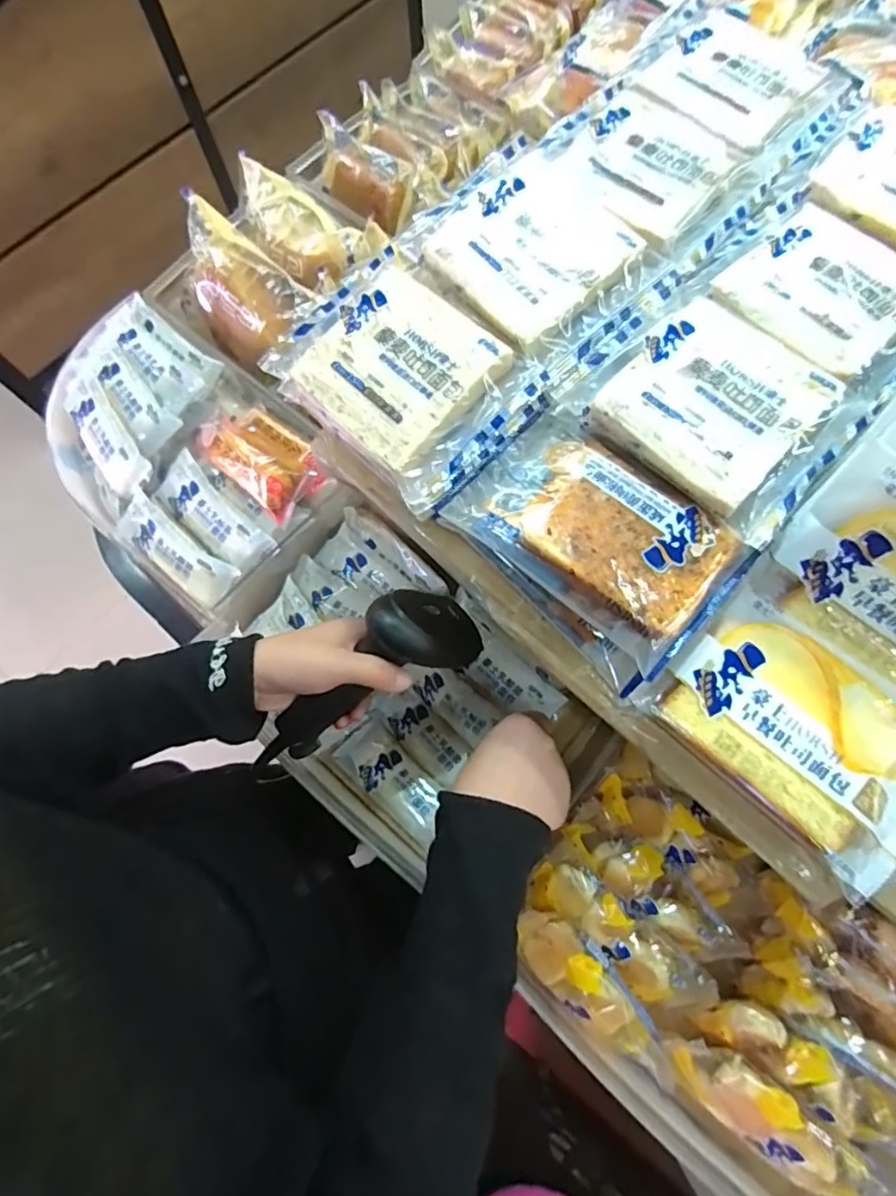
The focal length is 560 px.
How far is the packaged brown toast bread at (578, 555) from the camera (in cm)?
31.6
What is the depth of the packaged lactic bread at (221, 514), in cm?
48.3
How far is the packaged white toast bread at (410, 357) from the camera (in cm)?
34.0
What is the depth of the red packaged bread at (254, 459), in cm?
47.7
